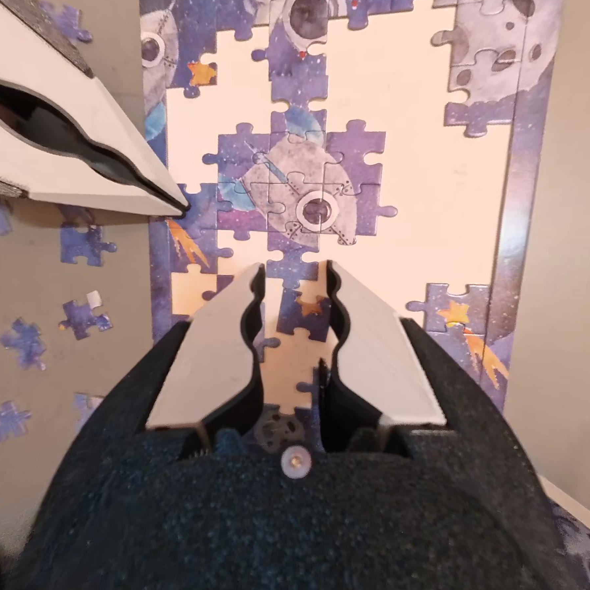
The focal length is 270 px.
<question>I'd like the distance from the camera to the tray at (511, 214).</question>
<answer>Depth: 0.135 metres.</answer>
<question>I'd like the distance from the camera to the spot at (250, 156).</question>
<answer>Depth: 0.154 metres.</answer>
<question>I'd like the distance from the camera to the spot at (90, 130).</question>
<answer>Depth: 0.120 metres.</answer>
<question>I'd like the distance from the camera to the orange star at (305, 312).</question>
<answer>Depth: 0.160 metres.</answer>
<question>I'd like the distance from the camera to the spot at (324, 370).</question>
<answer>Depth: 0.162 metres.</answer>
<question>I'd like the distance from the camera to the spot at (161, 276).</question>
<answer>Depth: 0.173 metres.</answer>
